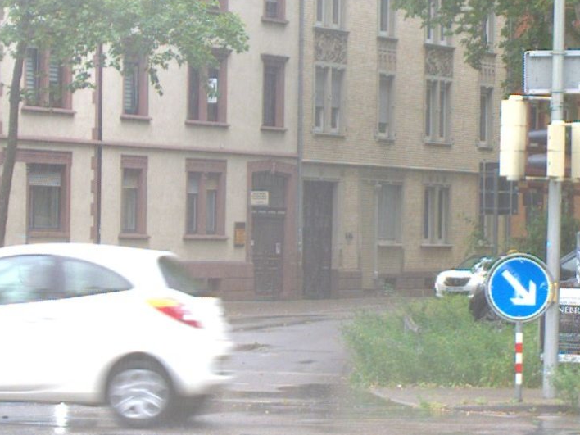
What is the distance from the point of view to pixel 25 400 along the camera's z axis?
22.9 meters

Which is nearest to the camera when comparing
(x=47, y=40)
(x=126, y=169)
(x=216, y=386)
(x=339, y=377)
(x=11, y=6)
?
(x=216, y=386)

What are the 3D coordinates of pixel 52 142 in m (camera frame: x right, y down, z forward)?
(-6.29, -2.00, 74.30)

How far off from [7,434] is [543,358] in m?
6.87

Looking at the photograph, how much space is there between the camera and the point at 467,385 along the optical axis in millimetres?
32285

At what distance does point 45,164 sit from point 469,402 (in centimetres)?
4703

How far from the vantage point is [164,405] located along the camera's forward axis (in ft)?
74.4

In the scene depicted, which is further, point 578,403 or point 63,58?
point 63,58

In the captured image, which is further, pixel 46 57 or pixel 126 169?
pixel 126 169

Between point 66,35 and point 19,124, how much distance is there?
357 inches

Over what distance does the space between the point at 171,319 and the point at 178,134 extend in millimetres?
57449

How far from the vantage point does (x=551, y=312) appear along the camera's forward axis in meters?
27.7

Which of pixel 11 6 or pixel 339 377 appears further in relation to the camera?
pixel 11 6

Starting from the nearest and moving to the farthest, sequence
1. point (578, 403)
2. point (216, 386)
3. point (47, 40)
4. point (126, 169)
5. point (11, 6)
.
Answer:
1. point (216, 386)
2. point (578, 403)
3. point (47, 40)
4. point (11, 6)
5. point (126, 169)

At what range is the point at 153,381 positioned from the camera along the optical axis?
22.6 meters

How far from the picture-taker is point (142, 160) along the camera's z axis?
257ft

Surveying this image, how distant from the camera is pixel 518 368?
1278 inches

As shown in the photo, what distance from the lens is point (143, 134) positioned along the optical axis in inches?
3082

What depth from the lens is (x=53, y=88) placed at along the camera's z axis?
2673 inches

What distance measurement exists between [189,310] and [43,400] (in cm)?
143

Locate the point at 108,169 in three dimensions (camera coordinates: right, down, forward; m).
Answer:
(-4.95, -1.32, 76.62)

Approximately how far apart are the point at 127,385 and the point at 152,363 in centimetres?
28

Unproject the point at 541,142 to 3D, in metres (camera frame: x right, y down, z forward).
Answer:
(2.66, -0.78, 29.89)
